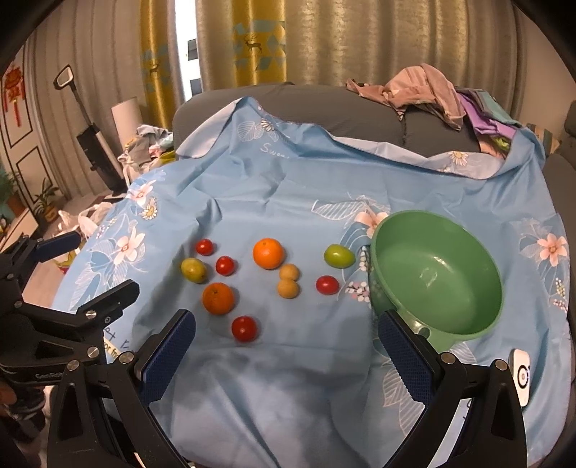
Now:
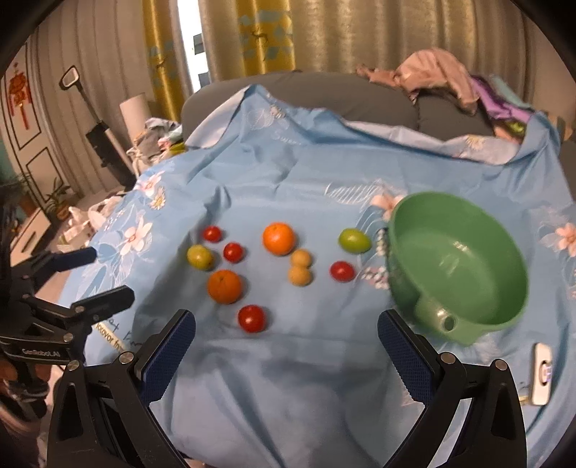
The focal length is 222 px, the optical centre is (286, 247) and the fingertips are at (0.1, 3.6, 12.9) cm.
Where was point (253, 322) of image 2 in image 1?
[246, 332]
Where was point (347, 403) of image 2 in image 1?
[333, 405]
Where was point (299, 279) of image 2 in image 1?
[287, 292]
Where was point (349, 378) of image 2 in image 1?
[334, 383]
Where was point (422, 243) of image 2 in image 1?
[402, 259]
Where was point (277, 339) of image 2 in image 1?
[267, 348]
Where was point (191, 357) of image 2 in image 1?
[188, 364]
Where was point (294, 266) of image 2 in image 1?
[282, 280]
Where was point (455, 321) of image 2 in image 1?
[430, 331]
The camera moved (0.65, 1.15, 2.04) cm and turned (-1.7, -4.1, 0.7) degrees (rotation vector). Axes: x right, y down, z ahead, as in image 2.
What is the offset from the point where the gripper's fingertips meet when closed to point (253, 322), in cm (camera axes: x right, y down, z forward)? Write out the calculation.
Match in image 1: (246, 332)
Lens distortion: too large to triangulate
Depth by eye ≈ 21.9 cm
Right of the camera ≈ -3.4 cm
Down from the camera ≈ 7.8 cm
From the fingertips = (right, down, depth) - fingertips = (-3.4, 7.8, 21.9) - (0.1, 3.6, 12.9) = (-3.5, 4.2, 9.0) cm
Between the fingers? no
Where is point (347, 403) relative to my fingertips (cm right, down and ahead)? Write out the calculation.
Match in image 1: (333, 405)
Lens distortion: too large to triangulate
Depth by eye ≈ 16.0 cm
Right of the camera ≈ 5.5 cm
Down from the camera ≈ 14.3 cm
From the fingertips = (right, down, depth) - fingertips = (5.5, 14.3, 16.0) - (0.1, 3.6, 12.9) = (5.4, 10.7, 3.1) cm
Between the fingers? no
